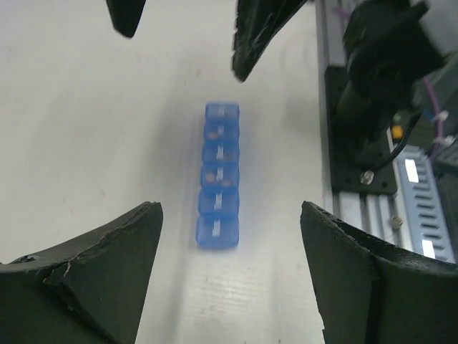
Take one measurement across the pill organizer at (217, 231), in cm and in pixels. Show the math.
Actual span ≈ 3.9 cm
Opposite edges: (200, 175), (239, 176)
Apparent span = √((239 - 200)² + (176 - 175)²) = 39 px
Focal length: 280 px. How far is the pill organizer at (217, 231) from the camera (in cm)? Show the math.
Depth = focal length × actual span / apparent span = 280 × 3.9 / 39 = 28.0 cm
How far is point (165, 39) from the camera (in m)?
0.42
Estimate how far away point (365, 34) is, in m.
0.24
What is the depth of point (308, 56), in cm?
41.2
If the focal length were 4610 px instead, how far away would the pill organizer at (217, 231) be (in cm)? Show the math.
Depth = focal length × actual span / apparent span = 4610 × 3.9 / 39 = 461.0 cm
